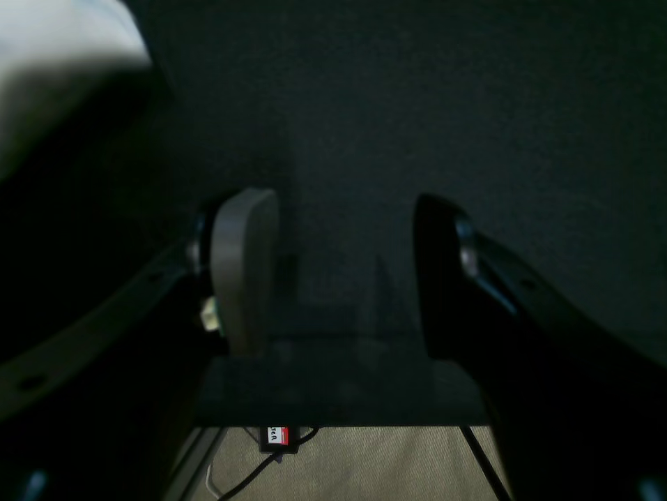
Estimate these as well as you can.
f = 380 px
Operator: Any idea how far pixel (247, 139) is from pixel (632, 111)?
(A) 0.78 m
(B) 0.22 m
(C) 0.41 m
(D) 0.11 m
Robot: B
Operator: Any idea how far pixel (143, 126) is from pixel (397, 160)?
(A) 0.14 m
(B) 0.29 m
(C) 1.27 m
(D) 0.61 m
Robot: A
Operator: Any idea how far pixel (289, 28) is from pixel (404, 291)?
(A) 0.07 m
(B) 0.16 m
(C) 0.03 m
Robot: B
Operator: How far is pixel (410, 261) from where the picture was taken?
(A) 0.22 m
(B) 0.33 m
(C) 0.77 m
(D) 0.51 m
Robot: A
